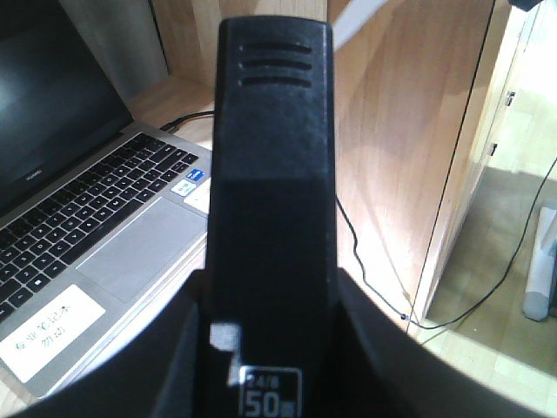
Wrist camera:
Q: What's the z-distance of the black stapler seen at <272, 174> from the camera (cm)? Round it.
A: Roughly 10 cm from the viewpoint.
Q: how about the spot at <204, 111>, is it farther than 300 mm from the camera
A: Yes
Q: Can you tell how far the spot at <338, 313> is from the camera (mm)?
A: 88 mm or so.
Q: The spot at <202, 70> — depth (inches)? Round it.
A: It's about 27 in away.
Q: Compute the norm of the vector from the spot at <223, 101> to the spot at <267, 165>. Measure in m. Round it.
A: Estimated: 0.02 m.
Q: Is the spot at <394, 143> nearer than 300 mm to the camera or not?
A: No
